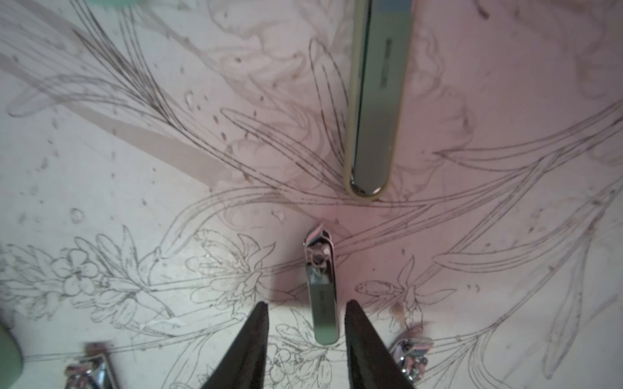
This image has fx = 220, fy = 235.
Question: Looking at this picture, how long is the small shiny metal nail clipper?
a: 0.7 inches
b: 2.0 inches
c: 1.2 inches
Answer: b

Question: Before I do anything, I need to know how wide the small shiny metal nail clipper is. I need it in inches.
Answer: 0.5 inches.

Question: Checking: how far is the long grey metal nail file near (x=374, y=100) from the small shiny metal nail clipper near (x=322, y=292)?
a: 2.9 inches
b: 4.9 inches
Answer: a

